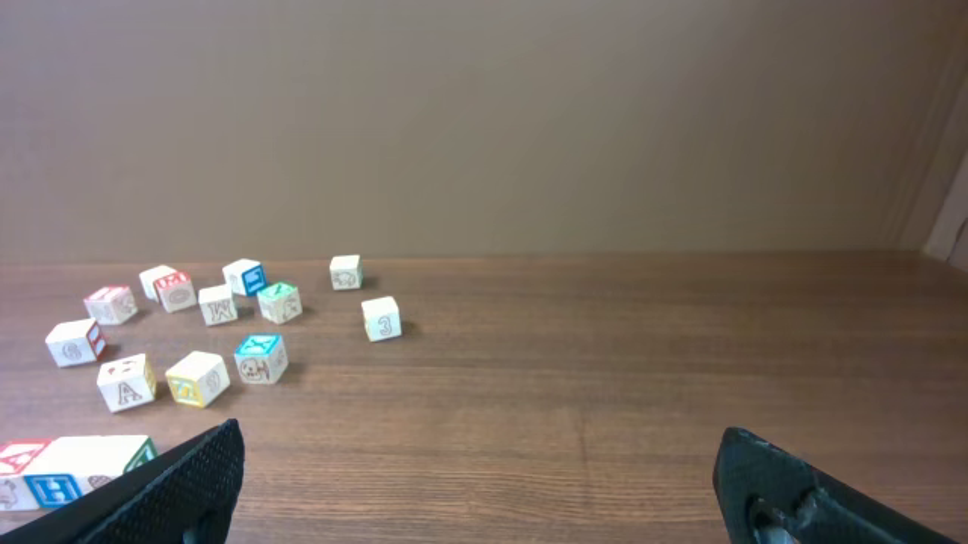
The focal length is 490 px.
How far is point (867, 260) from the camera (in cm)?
57.1
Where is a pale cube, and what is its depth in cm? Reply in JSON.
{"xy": [76, 339], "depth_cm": 43.0}
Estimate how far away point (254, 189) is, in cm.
60.0
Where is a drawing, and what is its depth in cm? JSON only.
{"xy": [129, 395], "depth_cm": 37.7}
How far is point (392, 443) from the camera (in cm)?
34.1
